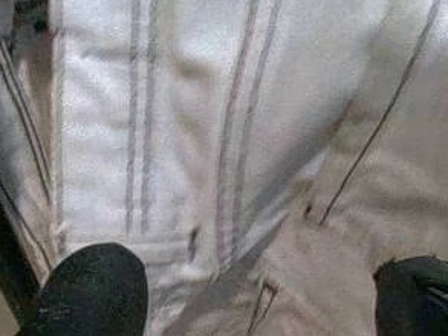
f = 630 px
Looking at this photo, what's the depth of the striped shirt at <225, 66>?
Answer:
188mm
depth of the spot at <309, 293>
Answer:
272mm
What depth would a depth sensor at the camera report for the spot at <76, 57>?
Answer:
190mm
Check which of the spot at <442, 276> and the spot at <283, 257> is farther from the camera.
Answer:
the spot at <283, 257>
Straight-line distance, the striped shirt at <225, 66> to the spot at <234, 49>?
Answer:
6mm
Compute the depth of the spot at <202, 87> in camera coordinates.
Answer:
191mm
what is distance of the spot at <231, 90> to the camera
Answer:
191mm
How far from the spot at <76, 57> is the spot at <283, 257>?
Answer:
117mm
